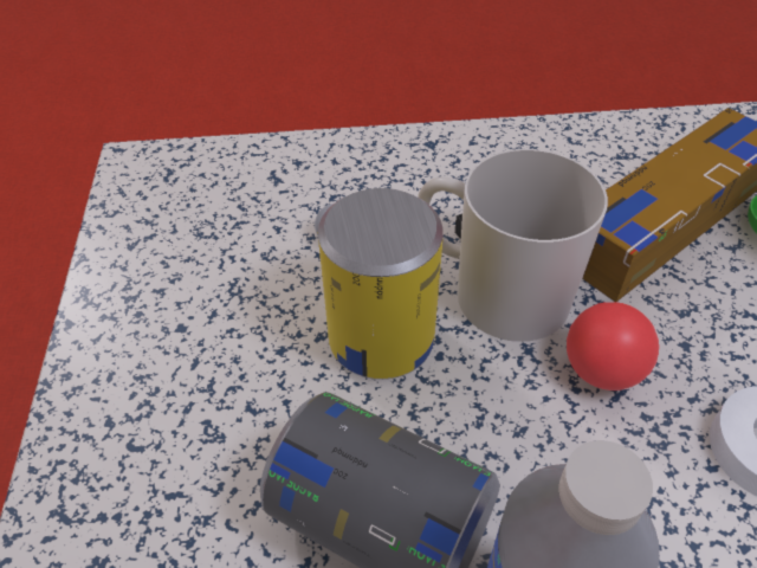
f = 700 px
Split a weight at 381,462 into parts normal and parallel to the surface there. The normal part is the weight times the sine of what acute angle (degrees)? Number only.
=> 89
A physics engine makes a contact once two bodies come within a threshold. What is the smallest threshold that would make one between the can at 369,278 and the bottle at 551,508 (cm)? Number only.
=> 13.4
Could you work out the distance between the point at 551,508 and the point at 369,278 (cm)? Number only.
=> 16.9
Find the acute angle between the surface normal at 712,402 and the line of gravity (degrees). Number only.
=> 0
